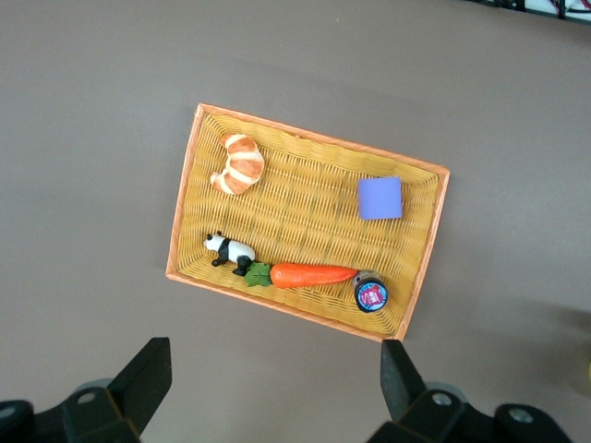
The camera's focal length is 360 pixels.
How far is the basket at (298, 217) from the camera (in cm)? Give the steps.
True size ≈ 39.5 cm
Edge pixels: (179, 192), (428, 258)
Apparent size = √((428 - 179)² + (258 - 192)²) = 258 px
Depth = focal length · true size / apparent size = 360 · 39.5 / 258 = 55.1 cm
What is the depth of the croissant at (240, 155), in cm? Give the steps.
True size ≈ 9.7 cm
Edge pixels: (231, 194), (246, 135)
Apparent size = √((246 - 231)² + (194 - 135)²) = 61 px
Depth = focal length · true size / apparent size = 360 · 9.7 / 61 = 57.2 cm
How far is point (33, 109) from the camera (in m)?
0.642
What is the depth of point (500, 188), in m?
0.578
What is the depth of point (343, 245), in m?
0.608
